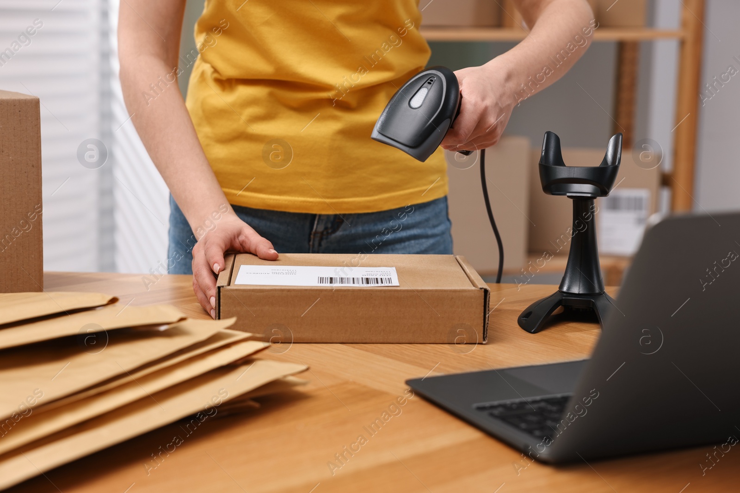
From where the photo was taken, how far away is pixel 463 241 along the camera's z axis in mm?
1999

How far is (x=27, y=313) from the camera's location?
1.61 feet

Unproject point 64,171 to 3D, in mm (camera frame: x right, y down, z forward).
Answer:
(-913, -225, 2031)

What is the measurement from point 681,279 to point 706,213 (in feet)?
0.12

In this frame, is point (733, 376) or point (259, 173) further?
point (259, 173)

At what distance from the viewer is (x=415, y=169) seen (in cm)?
104

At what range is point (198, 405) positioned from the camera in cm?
45

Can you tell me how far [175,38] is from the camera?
104cm

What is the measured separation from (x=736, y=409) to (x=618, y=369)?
12cm

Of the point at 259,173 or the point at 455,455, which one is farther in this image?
the point at 259,173

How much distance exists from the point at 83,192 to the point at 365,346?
176cm

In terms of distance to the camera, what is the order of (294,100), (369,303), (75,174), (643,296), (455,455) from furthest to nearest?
(75,174), (294,100), (369,303), (455,455), (643,296)

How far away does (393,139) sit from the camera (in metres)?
0.71

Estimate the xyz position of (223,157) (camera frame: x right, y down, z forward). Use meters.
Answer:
(-0.22, -0.13, 1.00)

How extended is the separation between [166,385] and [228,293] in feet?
0.68

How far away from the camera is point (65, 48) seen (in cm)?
204

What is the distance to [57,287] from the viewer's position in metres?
0.90

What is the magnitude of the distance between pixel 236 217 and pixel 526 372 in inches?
17.0

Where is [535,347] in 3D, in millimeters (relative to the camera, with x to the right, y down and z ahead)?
(165, 100, 677)

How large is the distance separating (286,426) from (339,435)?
4 cm

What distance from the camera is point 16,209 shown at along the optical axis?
0.80m

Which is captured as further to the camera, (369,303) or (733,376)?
(369,303)

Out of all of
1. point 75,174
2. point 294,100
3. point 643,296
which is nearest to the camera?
point 643,296
